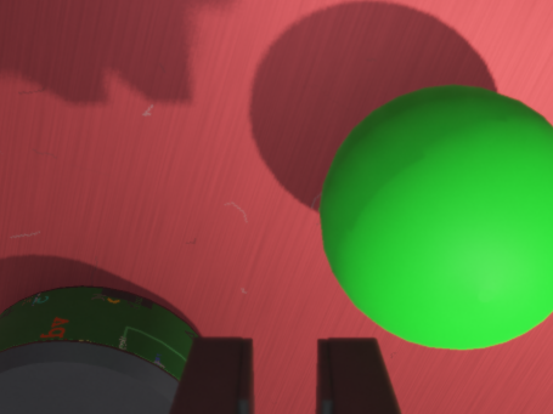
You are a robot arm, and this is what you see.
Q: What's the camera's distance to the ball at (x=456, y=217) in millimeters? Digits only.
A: 142
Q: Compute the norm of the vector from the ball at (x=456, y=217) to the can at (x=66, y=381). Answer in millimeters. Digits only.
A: 124
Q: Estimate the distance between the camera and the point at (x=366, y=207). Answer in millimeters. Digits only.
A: 152
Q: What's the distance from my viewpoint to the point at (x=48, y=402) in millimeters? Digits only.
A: 204
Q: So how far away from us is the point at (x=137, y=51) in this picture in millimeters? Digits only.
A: 186
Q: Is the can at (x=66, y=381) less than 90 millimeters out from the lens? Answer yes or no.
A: No
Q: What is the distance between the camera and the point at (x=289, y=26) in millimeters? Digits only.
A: 183
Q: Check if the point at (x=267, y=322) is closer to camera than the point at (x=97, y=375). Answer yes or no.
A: No
